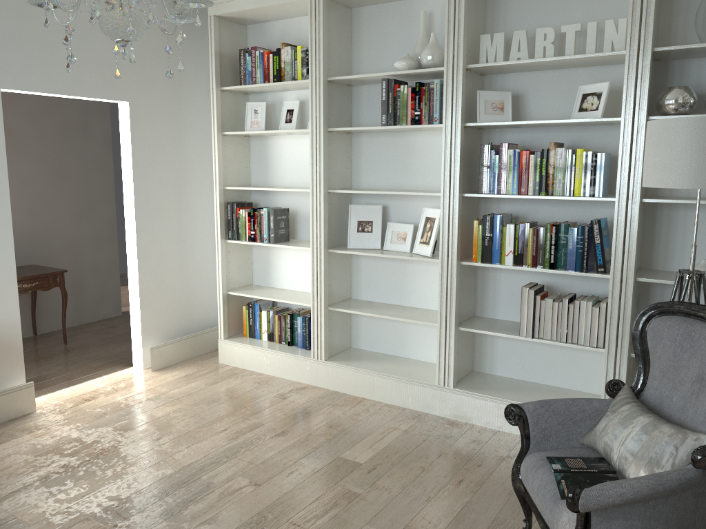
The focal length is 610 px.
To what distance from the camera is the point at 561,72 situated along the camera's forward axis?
354cm

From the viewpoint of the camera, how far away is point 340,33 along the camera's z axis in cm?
414

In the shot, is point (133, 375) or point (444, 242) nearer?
point (444, 242)

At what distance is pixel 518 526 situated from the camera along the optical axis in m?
2.67

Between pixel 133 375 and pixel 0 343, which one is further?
pixel 133 375

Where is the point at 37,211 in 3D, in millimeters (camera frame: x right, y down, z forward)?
(-2866, -486, 5555)

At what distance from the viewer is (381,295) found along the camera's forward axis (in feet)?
14.5

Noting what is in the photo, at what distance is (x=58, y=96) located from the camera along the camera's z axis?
4.02 m

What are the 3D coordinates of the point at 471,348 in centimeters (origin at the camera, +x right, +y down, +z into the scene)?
(79, 55, 405)

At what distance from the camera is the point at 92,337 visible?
5585 mm

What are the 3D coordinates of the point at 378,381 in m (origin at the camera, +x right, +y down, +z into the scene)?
(0.17, 0.78, 4.06)

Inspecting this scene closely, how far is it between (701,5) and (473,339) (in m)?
2.25

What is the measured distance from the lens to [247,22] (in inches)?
183

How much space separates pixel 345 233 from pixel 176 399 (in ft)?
5.34

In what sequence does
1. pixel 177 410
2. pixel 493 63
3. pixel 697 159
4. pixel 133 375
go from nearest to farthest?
pixel 697 159 < pixel 493 63 < pixel 177 410 < pixel 133 375

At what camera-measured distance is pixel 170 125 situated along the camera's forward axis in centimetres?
471

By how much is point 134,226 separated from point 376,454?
2500 millimetres

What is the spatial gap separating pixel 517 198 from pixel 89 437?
2.91 meters

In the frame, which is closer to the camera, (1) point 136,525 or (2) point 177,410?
(1) point 136,525

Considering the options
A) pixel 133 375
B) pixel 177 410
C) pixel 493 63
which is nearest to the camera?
pixel 493 63

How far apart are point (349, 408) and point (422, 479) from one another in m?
0.98

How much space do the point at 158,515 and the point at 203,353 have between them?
2.41 meters

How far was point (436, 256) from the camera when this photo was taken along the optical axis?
389 cm
